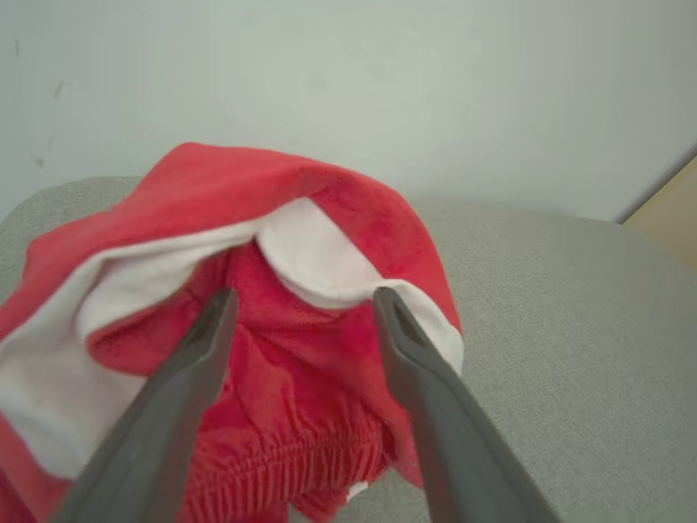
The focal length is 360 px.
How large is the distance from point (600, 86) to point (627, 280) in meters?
0.291

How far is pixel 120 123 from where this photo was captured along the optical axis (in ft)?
1.258

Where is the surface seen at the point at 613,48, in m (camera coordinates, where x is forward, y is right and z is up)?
(0.488, 0.339, 0.273)

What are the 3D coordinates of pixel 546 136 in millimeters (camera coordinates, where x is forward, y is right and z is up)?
(571, 297, 188)

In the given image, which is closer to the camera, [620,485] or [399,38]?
[620,485]

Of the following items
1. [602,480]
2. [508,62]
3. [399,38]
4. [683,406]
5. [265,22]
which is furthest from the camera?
[508,62]

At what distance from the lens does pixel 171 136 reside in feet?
1.351

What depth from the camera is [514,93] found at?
50.3 centimetres

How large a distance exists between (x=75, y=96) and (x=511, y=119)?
1.784 feet

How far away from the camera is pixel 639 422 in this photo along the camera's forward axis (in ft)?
0.833

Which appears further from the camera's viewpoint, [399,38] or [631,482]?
[399,38]

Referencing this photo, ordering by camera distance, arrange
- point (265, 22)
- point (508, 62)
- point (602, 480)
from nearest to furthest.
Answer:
point (602, 480), point (265, 22), point (508, 62)

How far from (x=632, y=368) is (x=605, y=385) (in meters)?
0.048

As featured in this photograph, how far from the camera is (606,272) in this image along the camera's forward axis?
1.336ft

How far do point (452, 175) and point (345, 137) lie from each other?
19.5 centimetres

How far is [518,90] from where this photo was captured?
50.1 cm

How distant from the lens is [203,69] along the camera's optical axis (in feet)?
1.232

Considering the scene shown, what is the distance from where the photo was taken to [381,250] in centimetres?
13.2

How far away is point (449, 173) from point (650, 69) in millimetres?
298

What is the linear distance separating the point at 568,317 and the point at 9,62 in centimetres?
57.0

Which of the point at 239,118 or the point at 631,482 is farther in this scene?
the point at 239,118

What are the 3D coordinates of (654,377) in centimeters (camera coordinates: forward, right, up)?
(30.0, 25.4, -9.6)

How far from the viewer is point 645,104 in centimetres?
57.3
